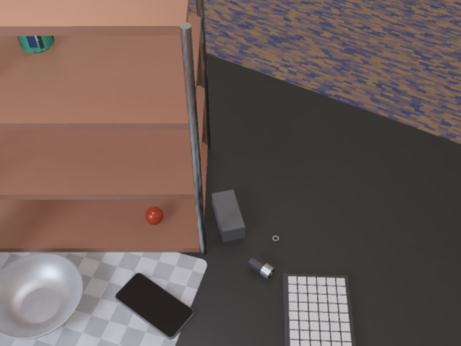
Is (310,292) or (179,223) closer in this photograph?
(310,292)

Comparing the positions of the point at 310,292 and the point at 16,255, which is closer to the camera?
the point at 310,292

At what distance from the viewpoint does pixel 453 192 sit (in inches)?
48.69

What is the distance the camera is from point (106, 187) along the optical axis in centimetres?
100.0

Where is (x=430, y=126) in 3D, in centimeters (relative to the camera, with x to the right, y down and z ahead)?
(85.8, -19.9, 231.9)

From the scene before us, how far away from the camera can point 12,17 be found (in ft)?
2.413

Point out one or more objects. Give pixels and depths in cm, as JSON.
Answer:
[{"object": "bowl", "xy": [38, 295], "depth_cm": 106.4}, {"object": "ball", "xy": [154, 215], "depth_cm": 113.3}]

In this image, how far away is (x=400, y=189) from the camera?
1.245m

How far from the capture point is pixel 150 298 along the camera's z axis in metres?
1.054

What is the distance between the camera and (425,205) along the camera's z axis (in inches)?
47.74

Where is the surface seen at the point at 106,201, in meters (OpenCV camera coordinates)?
(-0.276, 0.063, 1.205)

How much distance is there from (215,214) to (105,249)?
0.806ft

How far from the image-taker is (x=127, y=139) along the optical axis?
108.2cm

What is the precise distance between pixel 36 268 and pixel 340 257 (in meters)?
0.619

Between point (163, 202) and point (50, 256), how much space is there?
10.33 inches

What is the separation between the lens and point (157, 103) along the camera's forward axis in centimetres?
88.6

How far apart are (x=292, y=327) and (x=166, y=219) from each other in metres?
0.357
